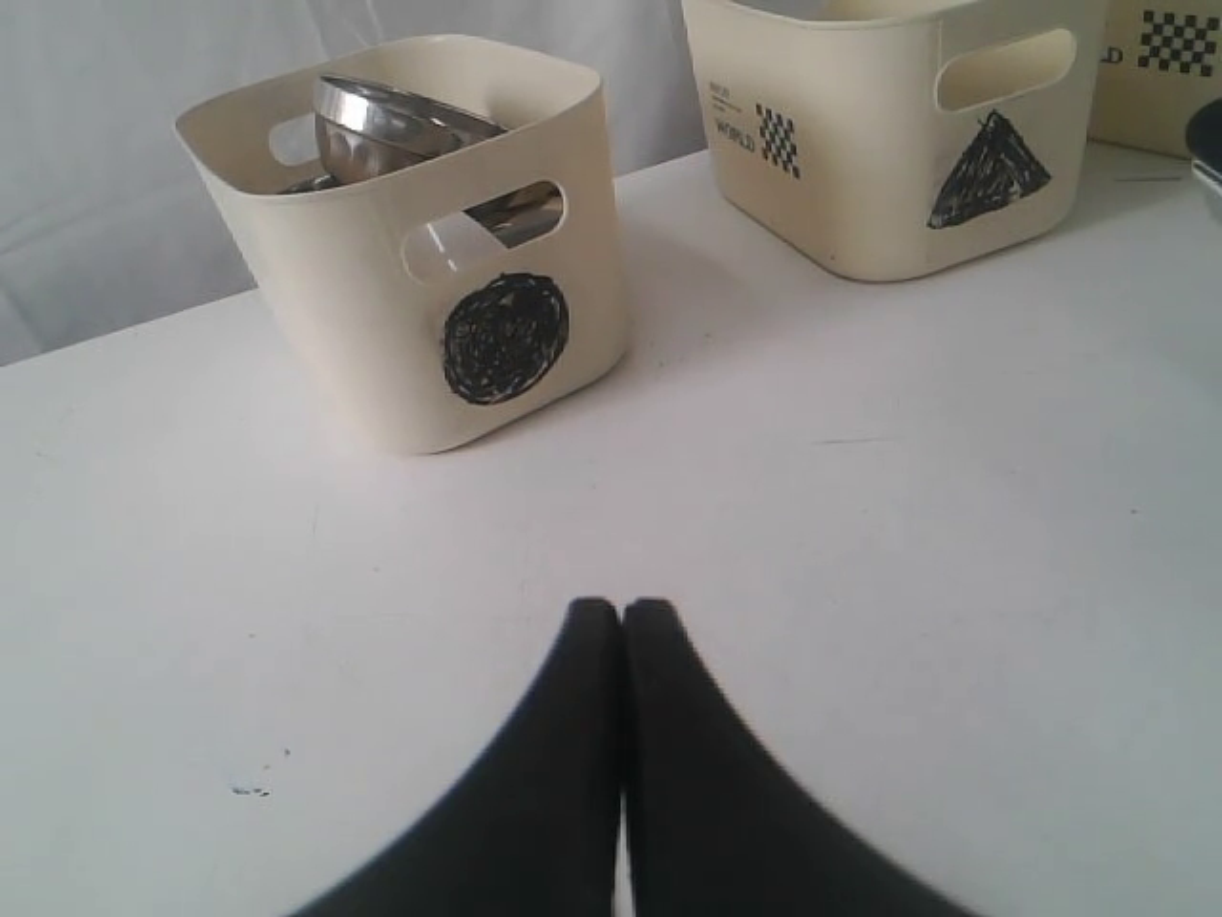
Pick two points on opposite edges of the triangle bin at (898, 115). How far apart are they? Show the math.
Real size ≈ 22.2 cm
Edges: (709, 141), (1085, 141)
Apparent size = 1085 − 709 = 376 px
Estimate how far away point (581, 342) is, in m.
0.469
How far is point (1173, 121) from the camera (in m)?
0.578
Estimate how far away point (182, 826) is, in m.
0.308
